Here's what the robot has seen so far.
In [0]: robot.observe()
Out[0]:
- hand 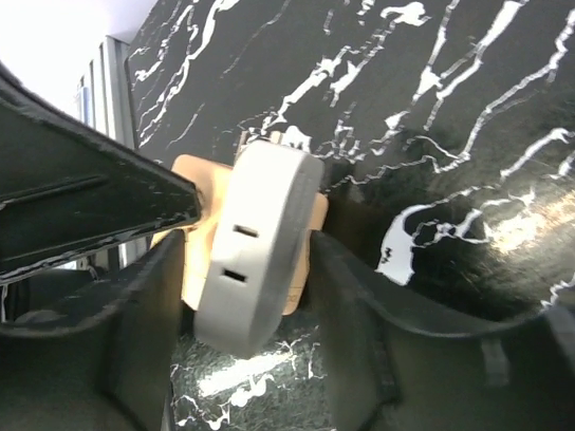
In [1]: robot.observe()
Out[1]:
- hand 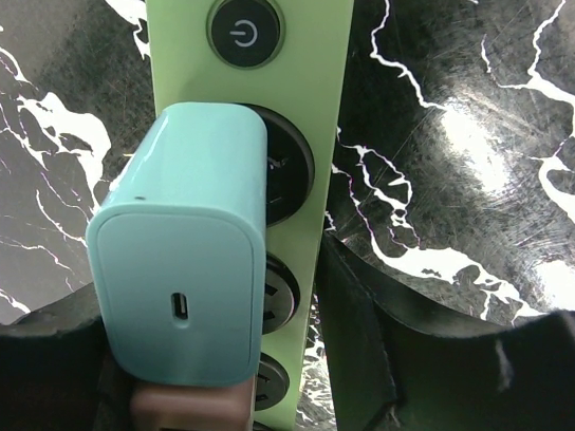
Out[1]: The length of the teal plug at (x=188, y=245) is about 2.4 inches.
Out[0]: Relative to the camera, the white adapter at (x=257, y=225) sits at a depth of 4.5 inches.
